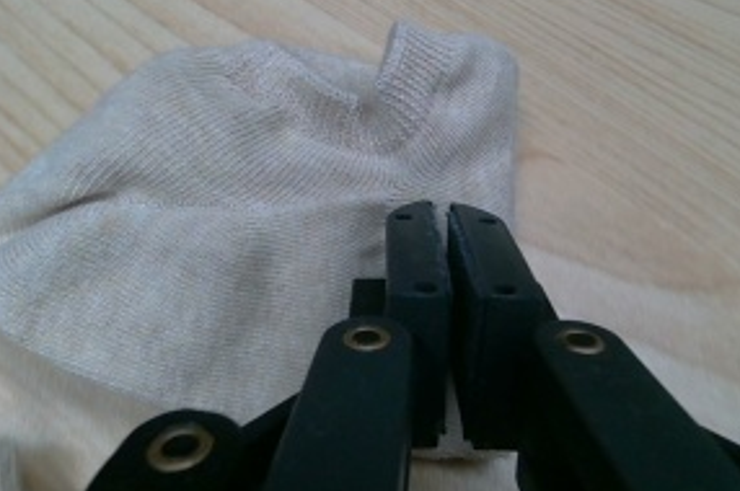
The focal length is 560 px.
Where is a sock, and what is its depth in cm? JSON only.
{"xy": [177, 239], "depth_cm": 9.1}
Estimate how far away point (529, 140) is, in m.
0.135
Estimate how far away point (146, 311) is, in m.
0.086
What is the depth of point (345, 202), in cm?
10.1
